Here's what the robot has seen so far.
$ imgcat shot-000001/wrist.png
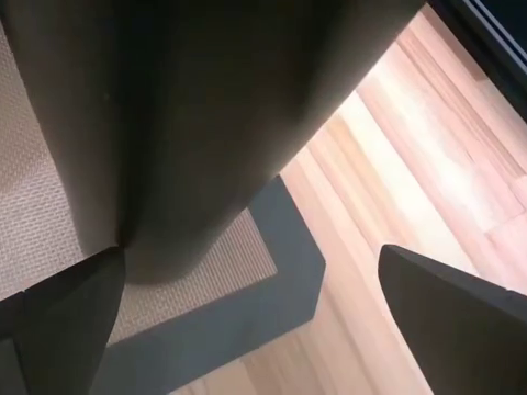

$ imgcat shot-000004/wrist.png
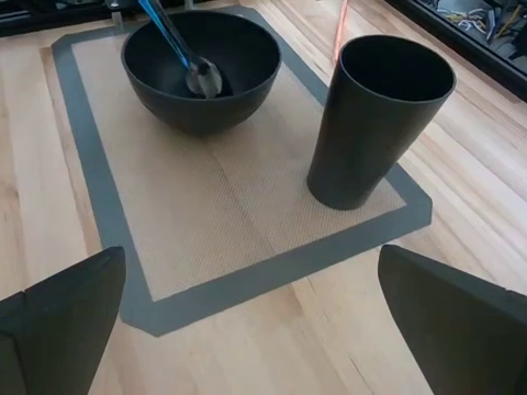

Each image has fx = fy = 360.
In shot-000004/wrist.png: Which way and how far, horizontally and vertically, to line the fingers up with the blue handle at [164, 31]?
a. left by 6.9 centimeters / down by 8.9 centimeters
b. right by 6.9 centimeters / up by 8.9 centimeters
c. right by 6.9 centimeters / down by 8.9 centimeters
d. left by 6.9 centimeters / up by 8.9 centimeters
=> d
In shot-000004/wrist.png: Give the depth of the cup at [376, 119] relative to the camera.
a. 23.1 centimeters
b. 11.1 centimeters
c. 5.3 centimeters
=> a
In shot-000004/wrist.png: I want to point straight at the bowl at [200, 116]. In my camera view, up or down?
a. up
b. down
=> a
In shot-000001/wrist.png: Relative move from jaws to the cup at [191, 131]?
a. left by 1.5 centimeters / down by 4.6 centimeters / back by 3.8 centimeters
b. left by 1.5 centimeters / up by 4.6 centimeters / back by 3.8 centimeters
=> b
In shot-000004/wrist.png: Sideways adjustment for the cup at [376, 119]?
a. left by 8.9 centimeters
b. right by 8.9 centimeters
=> b
